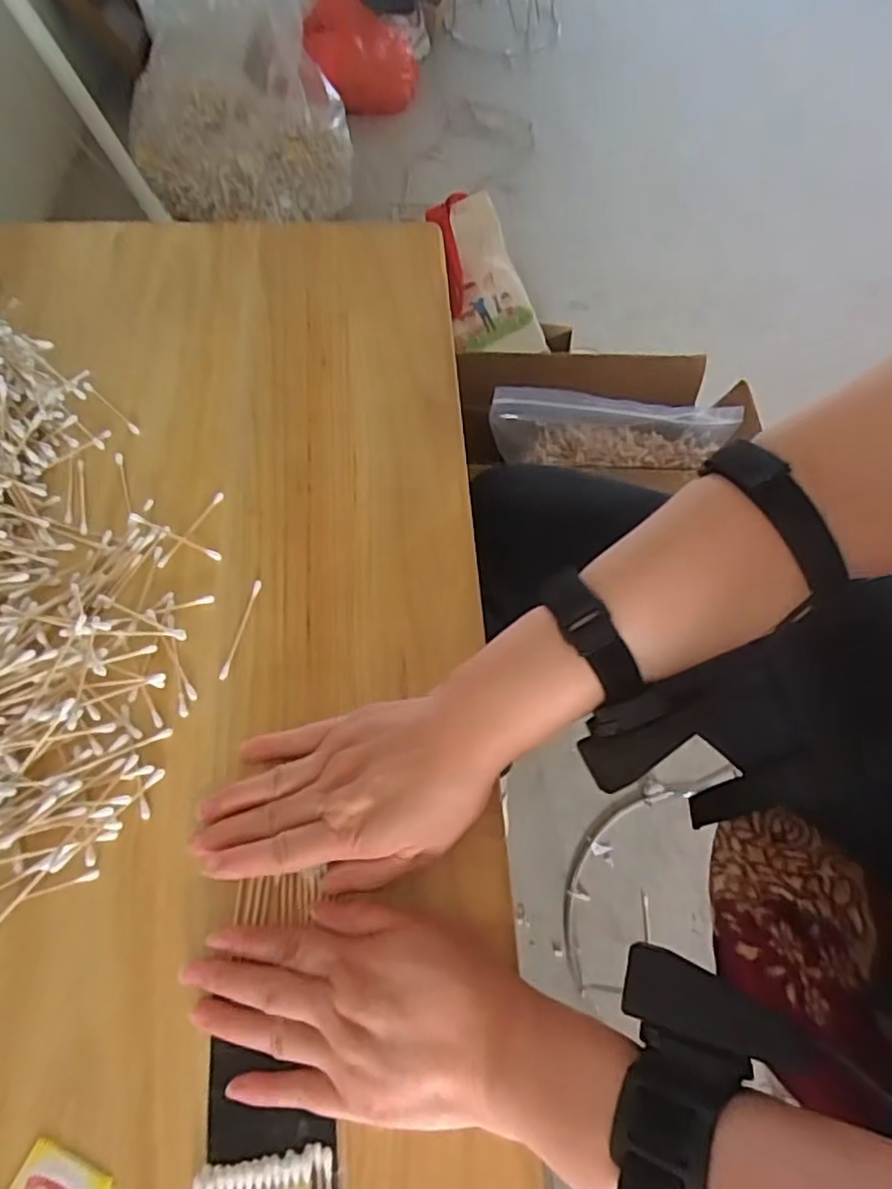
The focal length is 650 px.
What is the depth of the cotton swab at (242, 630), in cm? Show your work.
Endpoints: (260, 579), (221, 681)
Actual size ≈ 7.3 cm
Apparent size = √((260 − 221)² + (681 − 579)²) = 109 px
Distance from the camera = focal length × actual size / apparent size = 650 × 7.3 / 109 = 43.5 cm
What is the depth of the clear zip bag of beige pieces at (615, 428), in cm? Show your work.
Endpoints: (489, 422), (731, 439)
Actual size ≈ 27.9 cm
Apparent size = √((731 − 489)² + (439 − 422)²) = 243 px
Distance from the camera = focal length × actual size / apparent size = 650 × 27.9 / 243 = 74.6 cm
